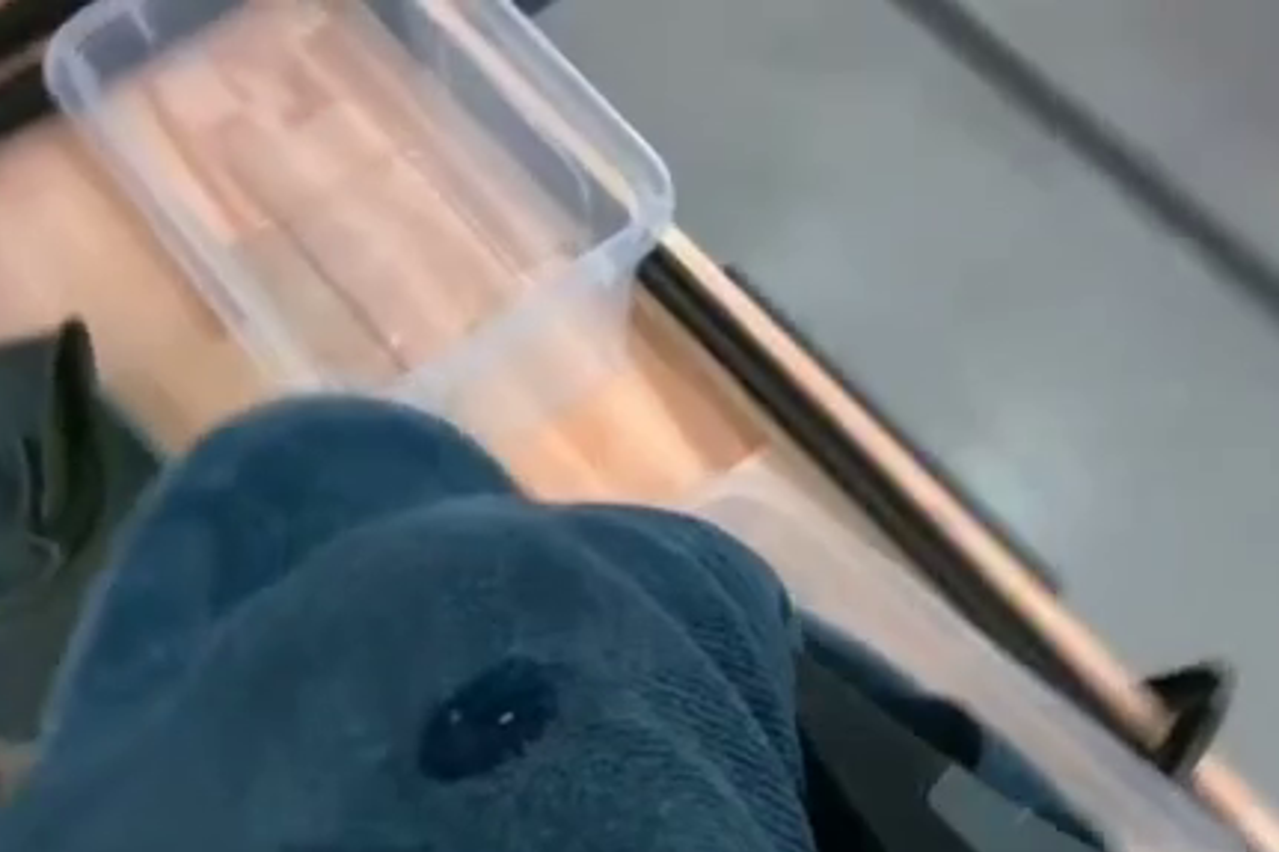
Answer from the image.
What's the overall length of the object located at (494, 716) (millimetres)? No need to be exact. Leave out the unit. 12
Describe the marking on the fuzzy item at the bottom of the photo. A dark oval spot with two tiny bright specks
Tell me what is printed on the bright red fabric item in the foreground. The fabric item in the foreground is blue, not red.
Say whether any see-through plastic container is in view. Yes, there is.
